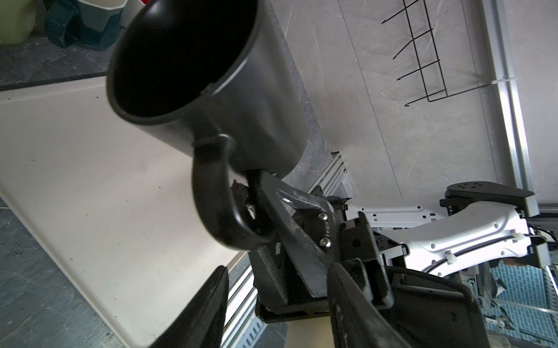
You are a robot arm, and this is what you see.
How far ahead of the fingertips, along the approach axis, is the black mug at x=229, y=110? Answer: 11 millimetres
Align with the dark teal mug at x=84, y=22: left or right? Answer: left
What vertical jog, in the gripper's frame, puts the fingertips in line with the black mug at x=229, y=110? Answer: up 72 millimetres
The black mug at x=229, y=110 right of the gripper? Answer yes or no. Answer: no
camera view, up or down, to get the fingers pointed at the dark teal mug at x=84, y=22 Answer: up
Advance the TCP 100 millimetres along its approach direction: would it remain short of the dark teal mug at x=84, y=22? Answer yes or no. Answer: yes
